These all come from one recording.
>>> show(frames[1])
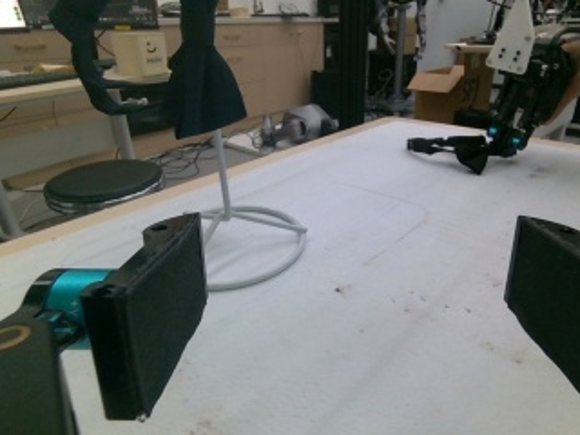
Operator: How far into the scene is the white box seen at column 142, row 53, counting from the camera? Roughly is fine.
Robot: Approximately 1.47 metres
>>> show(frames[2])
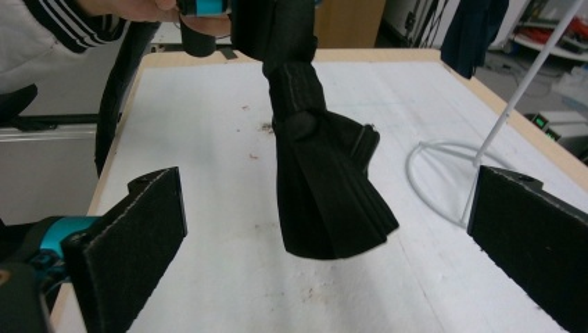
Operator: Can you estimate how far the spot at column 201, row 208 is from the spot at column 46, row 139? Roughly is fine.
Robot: Approximately 1.35 metres
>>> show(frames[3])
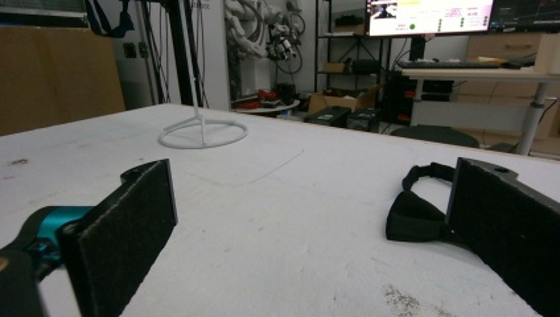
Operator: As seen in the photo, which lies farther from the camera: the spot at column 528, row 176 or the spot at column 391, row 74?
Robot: The spot at column 391, row 74
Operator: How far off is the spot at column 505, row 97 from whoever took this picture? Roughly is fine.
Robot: Approximately 2.02 metres
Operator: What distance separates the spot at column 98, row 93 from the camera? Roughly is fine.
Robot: Approximately 1.64 metres
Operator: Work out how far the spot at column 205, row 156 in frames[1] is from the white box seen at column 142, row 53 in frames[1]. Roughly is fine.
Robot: Approximately 1.21 metres
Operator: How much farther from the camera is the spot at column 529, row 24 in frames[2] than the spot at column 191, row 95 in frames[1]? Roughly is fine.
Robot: 1.94 metres
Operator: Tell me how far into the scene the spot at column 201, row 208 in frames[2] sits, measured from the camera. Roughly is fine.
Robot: Approximately 0.28 metres
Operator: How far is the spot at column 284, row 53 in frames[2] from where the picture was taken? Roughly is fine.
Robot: Approximately 0.10 metres
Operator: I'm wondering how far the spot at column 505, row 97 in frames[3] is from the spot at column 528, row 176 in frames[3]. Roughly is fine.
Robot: Approximately 2.23 metres
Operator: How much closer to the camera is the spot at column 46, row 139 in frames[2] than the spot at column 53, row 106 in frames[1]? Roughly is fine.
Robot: 0.98 metres
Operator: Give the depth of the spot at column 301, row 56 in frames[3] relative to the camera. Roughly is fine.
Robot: Approximately 3.29 metres
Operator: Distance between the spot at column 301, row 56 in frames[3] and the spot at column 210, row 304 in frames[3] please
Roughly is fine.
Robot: Approximately 3.38 metres
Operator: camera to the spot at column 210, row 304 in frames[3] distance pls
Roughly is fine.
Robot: Approximately 0.16 metres
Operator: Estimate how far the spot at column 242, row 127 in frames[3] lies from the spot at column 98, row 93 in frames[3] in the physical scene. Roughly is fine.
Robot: Approximately 1.55 metres
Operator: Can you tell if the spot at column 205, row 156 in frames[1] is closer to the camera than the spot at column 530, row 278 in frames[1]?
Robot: No
